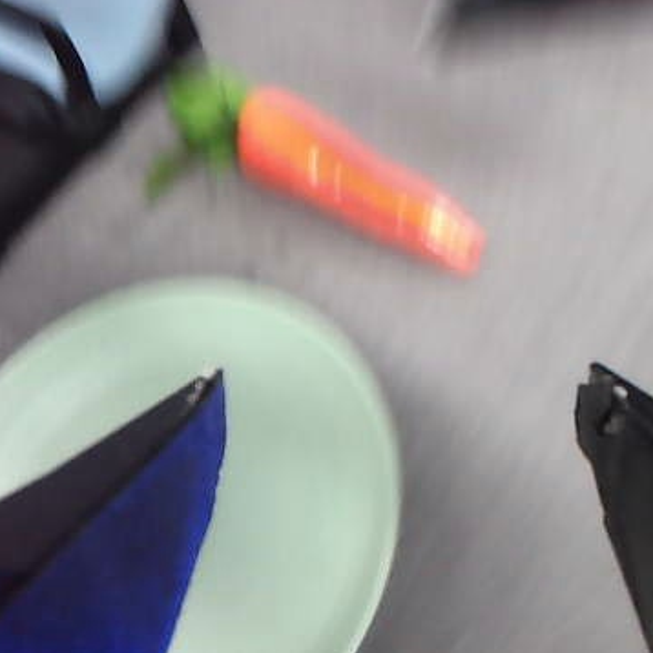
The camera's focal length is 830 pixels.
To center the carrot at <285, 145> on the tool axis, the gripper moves 6 cm left and 4 cm down.
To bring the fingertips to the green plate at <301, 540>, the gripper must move 4 cm left, 17 cm down and 16 cm forward.
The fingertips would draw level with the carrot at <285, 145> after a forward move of 29 cm.
